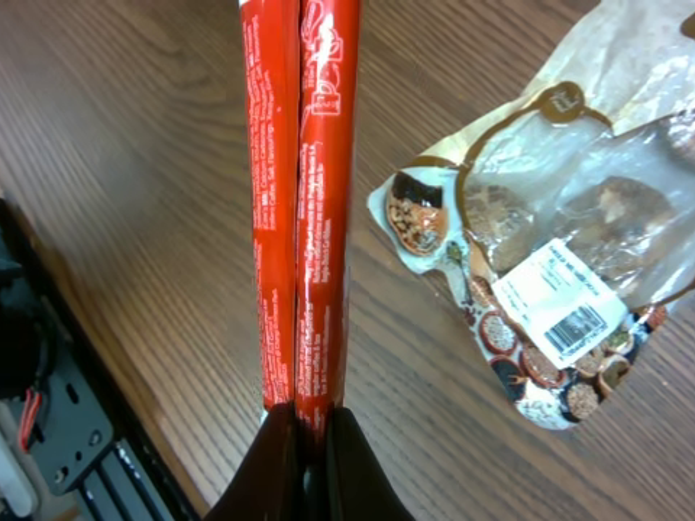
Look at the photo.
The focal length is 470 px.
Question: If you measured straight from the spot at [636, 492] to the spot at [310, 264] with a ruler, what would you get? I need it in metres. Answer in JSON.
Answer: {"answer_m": 0.225}

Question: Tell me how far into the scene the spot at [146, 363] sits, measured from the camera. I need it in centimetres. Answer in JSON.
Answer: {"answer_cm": 32.4}

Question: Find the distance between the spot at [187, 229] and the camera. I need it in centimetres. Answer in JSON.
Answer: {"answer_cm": 32.9}

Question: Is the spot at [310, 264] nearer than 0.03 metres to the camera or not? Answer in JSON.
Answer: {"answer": false}

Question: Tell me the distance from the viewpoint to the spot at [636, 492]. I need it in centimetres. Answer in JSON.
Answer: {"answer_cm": 22.2}

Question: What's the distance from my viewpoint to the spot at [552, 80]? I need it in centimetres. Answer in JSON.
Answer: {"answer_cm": 25.0}

